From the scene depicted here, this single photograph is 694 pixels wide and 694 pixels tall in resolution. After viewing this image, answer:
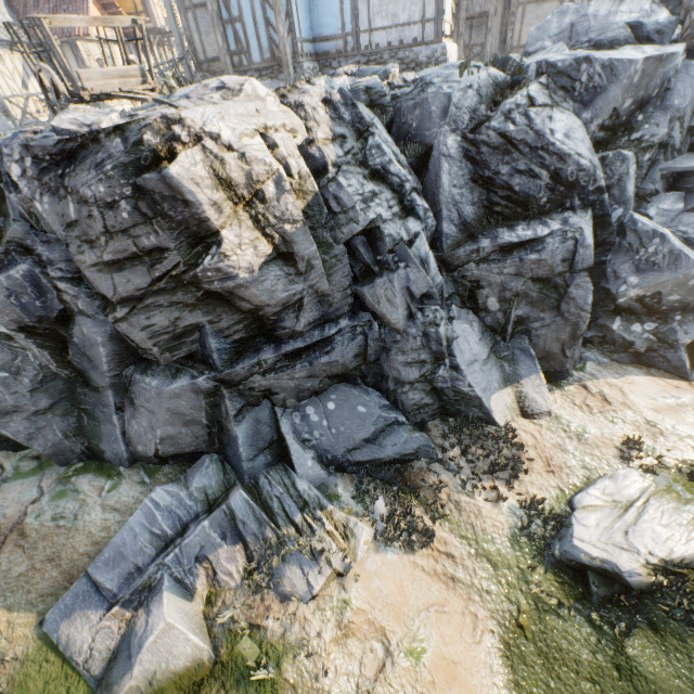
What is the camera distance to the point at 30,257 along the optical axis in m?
6.44

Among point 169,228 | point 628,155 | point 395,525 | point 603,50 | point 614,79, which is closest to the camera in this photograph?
point 169,228

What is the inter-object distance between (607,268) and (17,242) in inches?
561

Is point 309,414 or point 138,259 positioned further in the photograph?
point 309,414

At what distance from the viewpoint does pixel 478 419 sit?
361 inches

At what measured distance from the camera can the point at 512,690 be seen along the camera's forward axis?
5.79 meters

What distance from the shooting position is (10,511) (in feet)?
24.8

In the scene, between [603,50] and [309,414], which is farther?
[603,50]

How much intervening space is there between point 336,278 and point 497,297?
15.2 ft

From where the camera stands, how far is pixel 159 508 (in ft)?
25.2

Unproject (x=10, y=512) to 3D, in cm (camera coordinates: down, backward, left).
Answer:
(359, -754, 732)

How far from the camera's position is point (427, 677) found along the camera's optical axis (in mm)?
5691

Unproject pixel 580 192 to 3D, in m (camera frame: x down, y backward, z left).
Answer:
(-4.15, -9.32, -6.28)

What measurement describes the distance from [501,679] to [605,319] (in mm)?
10209

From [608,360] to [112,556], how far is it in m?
14.7

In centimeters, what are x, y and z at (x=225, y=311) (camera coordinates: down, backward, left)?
(-72, -711, 250)

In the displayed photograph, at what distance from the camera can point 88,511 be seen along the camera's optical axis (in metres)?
7.73

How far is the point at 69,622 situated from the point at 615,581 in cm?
1033

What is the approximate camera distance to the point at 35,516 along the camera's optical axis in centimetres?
756

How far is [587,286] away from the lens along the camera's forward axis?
30.5 ft

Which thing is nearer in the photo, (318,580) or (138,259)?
(138,259)

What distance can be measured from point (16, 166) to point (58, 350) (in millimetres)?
3554

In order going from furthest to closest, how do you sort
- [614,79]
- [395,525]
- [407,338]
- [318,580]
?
[614,79] > [407,338] > [395,525] > [318,580]
